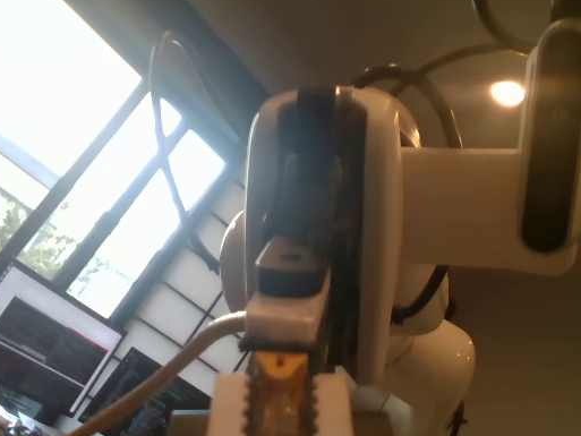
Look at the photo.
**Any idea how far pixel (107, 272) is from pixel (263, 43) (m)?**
1.01m.

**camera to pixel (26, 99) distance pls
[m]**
2.40m.

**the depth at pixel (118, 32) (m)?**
2.42m.

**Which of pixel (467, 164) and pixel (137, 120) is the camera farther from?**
Pixel (137, 120).

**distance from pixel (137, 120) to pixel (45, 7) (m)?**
0.48m.

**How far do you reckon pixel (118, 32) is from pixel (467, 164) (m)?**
2.39m.

